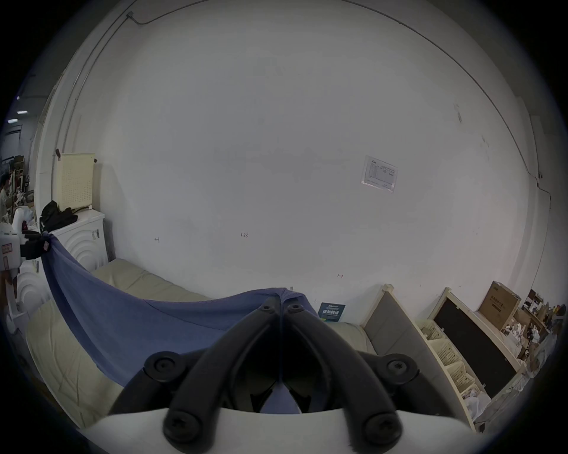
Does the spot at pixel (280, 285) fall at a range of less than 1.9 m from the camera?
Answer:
yes
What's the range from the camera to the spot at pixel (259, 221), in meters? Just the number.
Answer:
0.897
